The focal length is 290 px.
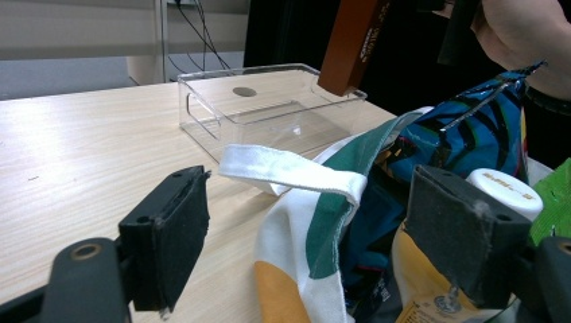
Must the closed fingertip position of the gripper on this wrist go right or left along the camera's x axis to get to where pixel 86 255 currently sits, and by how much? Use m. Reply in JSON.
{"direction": "left", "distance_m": 0.051}

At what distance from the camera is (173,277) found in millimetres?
73

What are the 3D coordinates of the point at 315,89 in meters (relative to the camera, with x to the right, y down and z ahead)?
(0.063, -0.143, 0.582)

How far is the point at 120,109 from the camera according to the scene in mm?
445

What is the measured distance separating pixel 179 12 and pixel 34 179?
1.53m

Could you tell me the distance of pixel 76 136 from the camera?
0.37 meters

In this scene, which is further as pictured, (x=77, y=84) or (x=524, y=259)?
(x=77, y=84)

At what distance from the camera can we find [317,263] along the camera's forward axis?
16.0cm

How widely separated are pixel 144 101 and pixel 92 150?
0.496 feet

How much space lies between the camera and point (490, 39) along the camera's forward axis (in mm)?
302

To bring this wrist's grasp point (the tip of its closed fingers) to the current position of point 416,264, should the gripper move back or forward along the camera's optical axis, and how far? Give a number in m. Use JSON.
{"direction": "forward", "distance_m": 0.037}

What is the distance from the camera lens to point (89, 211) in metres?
0.27

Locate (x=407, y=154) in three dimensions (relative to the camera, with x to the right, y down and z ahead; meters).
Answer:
(0.084, -0.005, 0.199)

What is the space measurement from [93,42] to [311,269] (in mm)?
1633

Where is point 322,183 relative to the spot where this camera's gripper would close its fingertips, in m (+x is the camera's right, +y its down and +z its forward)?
(0.011, 0.006, 0.054)

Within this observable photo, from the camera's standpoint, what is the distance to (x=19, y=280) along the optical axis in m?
0.21

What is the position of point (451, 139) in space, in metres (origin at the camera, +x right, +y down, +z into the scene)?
(0.086, -0.011, 0.149)

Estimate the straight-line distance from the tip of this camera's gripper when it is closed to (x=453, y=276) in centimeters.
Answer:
5.5

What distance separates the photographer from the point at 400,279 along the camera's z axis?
15.9 centimetres

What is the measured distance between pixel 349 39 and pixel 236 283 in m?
0.33

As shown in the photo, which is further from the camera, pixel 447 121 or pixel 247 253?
pixel 247 253

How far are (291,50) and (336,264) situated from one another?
1.52 metres

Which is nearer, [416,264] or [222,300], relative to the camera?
[416,264]

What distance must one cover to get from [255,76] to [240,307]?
387 millimetres

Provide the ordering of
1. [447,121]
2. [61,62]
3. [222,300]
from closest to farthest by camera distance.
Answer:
[447,121] < [222,300] < [61,62]

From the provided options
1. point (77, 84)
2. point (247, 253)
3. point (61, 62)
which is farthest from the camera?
point (61, 62)

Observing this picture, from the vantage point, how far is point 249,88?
0.52 meters
